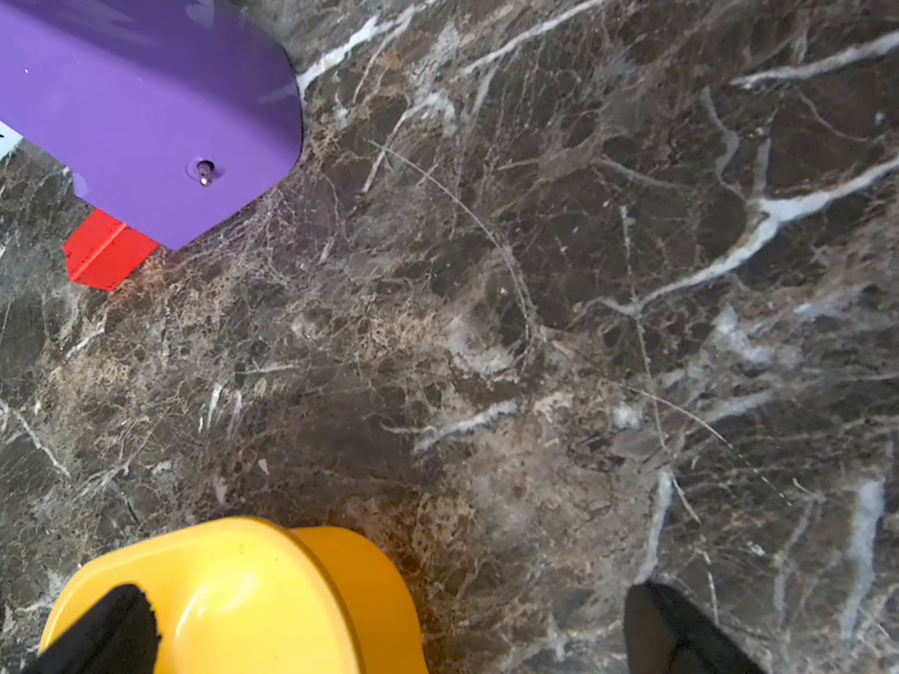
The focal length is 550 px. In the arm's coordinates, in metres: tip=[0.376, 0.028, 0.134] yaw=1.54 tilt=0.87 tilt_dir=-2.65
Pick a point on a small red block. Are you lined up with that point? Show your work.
Small red block: pixel (107, 247)
Spot straight below the gripper: (561, 528)
Offset right in the picture ≈ -0.248 m
Offset up in the picture ≈ 0.131 m
Picture right, in the arm's axes = (cos(yaw), sin(yaw)) = (cos(1.54), sin(1.54)) = (0.031, 1.000)
Picture up, in the arm's axes = (-sin(yaw), cos(yaw)) = (-1.000, 0.031)
Move = offset right · picture right + offset up · picture up = -0.248 · (0.031, 1.000) + 0.131 · (-1.000, 0.031) = (-0.139, -0.244) m
New position = tip + move = (0.376, 0.028) + (-0.139, -0.244) = (0.237, -0.216) m
Distance to move = √((-0.139)² + (-0.244)²) = 0.281 m
Lined up (within 0.02 m)? 0.281 ≥ 0.02, so no
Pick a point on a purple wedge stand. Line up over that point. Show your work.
Purple wedge stand: pixel (80, 41)
Spot straight below the gripper: (561, 528)
Offset right in the picture ≈ -0.143 m
Offset up in the picture ≈ 0.167 m
Picture right, in the arm's axes = (cos(yaw), sin(yaw)) = (cos(1.54), sin(1.54)) = (0.031, 1.000)
Picture up, in the arm's axes = (-sin(yaw), cos(yaw)) = (-1.000, 0.031)
Move = offset right · picture right + offset up · picture up = -0.143 · (0.031, 1.000) + 0.167 · (-1.000, 0.031) = (-0.171, -0.138) m
New position = tip + move = (0.376, 0.028) + (-0.171, -0.138) = (0.205, -0.110) m
Distance to move = √((-0.171)² + (-0.138)²) = 0.220 m
Lined up before the move (within 0.02 m)? 0.220 ≥ 0.02, so no
